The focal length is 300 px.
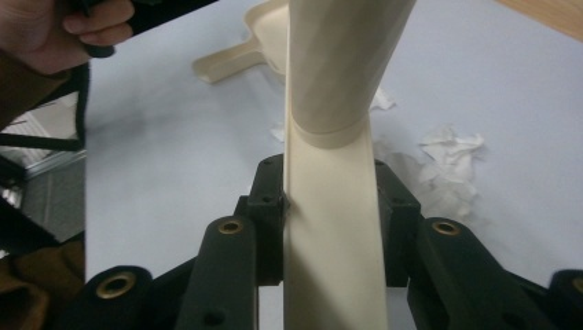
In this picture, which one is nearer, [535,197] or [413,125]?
[535,197]

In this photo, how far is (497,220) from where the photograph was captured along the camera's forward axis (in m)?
0.210

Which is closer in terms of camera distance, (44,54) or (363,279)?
(363,279)

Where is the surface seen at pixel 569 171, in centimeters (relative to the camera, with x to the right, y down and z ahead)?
(20.5, 0.5, 21.9)

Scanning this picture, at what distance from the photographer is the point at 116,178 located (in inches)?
12.19

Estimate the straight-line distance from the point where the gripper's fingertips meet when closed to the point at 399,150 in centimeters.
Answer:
16.9

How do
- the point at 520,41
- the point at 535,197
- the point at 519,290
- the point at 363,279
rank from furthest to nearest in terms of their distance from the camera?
the point at 520,41 > the point at 535,197 > the point at 363,279 > the point at 519,290

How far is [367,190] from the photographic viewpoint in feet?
0.287

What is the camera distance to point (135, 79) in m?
0.404

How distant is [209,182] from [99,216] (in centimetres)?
11.4

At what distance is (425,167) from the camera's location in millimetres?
244

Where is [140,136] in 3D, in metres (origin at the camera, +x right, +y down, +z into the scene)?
(-0.169, -0.032, 0.336)

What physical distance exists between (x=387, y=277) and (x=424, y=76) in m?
0.270

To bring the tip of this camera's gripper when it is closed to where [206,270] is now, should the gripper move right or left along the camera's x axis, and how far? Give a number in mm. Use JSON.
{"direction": "left", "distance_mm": 25}

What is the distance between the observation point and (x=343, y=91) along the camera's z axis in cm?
7.1

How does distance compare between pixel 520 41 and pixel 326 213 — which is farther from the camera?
pixel 520 41

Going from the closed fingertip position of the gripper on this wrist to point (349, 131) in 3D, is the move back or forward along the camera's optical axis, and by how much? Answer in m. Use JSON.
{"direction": "back", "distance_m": 0.022}

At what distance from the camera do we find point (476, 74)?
0.940ft

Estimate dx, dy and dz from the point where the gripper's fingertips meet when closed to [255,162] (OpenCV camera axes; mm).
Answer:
(-43, -8, 170)

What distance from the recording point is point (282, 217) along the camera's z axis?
0.082 metres

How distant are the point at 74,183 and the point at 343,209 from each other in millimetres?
1432

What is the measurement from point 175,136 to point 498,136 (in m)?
0.308

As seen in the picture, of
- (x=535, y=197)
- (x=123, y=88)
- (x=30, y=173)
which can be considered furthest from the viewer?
(x=30, y=173)

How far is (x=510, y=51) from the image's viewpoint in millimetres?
294

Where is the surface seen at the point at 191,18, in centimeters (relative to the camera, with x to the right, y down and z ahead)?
(-15.5, -22.9, 46.5)

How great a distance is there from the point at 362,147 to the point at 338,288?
42 millimetres

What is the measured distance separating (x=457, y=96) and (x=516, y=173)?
0.290 feet
